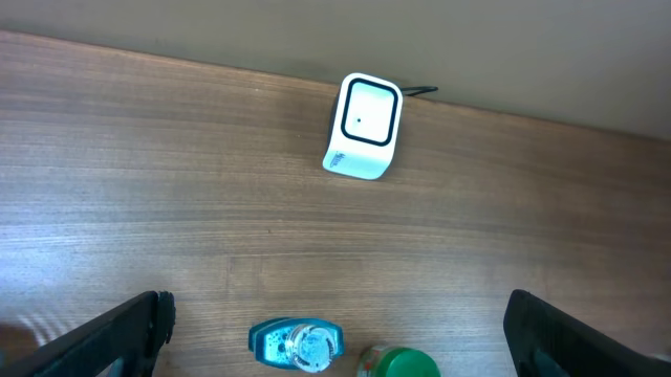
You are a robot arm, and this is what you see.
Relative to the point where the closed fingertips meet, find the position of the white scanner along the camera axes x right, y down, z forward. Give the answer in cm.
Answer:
[4.3, -13.3, 36.3]
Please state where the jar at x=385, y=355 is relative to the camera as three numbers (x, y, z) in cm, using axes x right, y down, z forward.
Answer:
[5.3, 17.8, 36.1]
